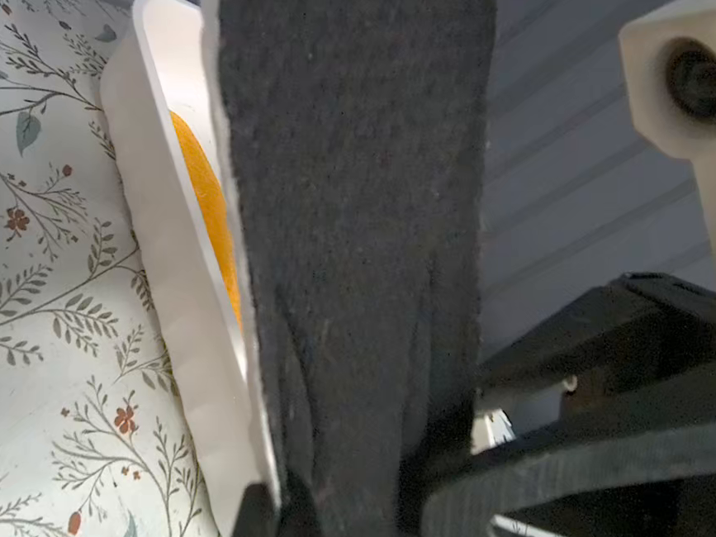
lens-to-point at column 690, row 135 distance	13.3 cm
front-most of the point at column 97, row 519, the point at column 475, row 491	the point at column 475, row 491
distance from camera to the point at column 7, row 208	27.0 cm
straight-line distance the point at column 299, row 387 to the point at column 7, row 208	25.0 cm
